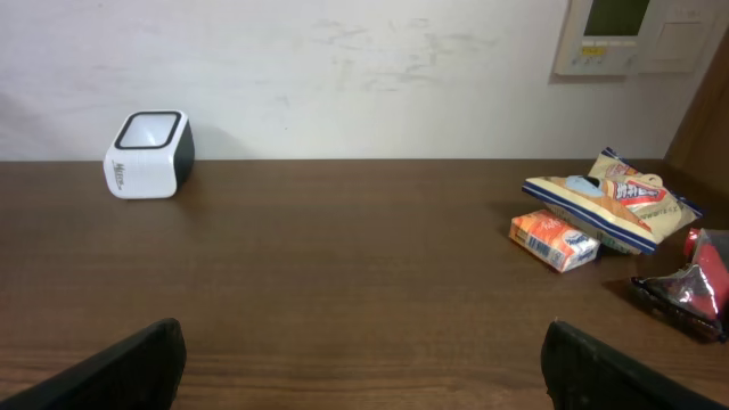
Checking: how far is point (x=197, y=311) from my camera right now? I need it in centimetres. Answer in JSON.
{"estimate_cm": 32.7}
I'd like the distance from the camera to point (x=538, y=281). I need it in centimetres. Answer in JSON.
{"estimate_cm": 36.4}
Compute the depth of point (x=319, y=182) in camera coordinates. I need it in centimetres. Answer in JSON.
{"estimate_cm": 55.0}
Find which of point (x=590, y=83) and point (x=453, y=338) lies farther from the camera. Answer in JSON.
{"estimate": "point (x=590, y=83)"}
